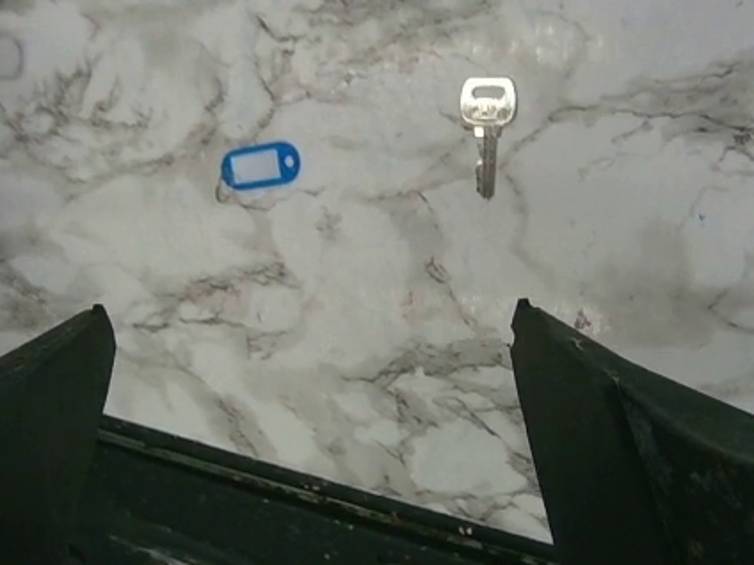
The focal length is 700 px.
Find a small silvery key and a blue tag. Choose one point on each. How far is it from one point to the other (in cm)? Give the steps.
Small silvery key: at (486, 96), depth ≈ 30.7 cm
Blue tag: at (265, 166), depth ≈ 36.9 cm
Offset across the image ≈ 10.6 cm
Depth offset = 36.9 − 30.7 = 6.2 cm
Straight-line distance = √(offset across the image² + depth offset²) = √(10.6² + 6.2²) = 12.3 cm
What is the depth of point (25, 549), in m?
0.107
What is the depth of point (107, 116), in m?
0.425
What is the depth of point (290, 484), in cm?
39.7
